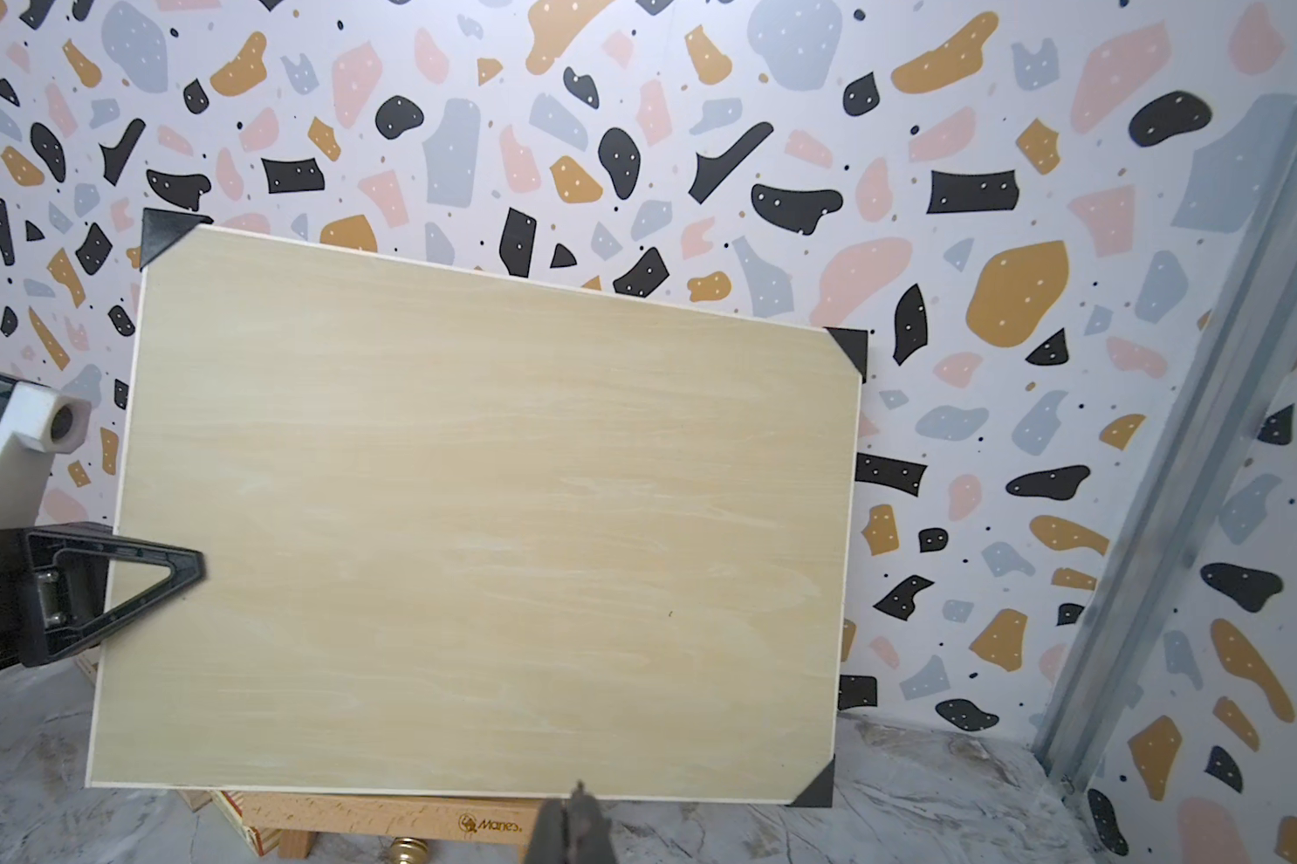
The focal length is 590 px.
### how long is the thing, the board
No need to be exact.
~0.42 m

